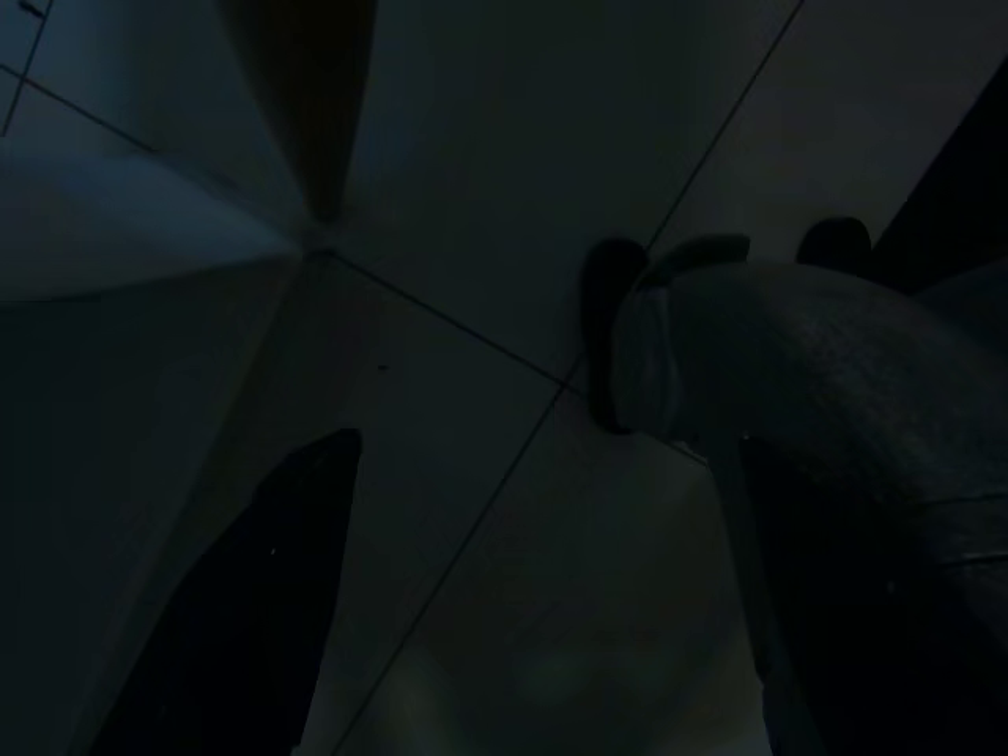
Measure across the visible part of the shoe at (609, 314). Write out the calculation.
Real size ~ 17.6 cm
Edges: (598, 424), (617, 240)
Size in pixels = sqrt((617 - 598)**2 + (424 - 240)**2) = 185 px
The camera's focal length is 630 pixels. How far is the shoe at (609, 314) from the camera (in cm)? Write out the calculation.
Depth = focal length * real size / size in pixels = 630 * 17.6 / 185 = 59.9 cm
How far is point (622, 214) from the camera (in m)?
0.579
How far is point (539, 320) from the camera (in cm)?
60.3
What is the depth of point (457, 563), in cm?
65.4
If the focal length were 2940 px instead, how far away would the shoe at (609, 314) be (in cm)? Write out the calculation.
Depth = focal length * real size / size in pixels = 2940 * 17.6 / 185 = 279.7 cm
